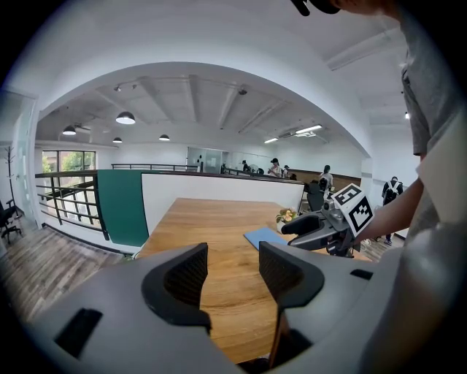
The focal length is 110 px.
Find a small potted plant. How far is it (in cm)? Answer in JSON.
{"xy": [286, 216], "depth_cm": 54.6}
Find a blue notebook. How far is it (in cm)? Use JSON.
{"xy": [265, 234], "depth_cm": 52.9}
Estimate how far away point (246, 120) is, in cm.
491.8
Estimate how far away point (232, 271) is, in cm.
31.0
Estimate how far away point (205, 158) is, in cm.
611.0
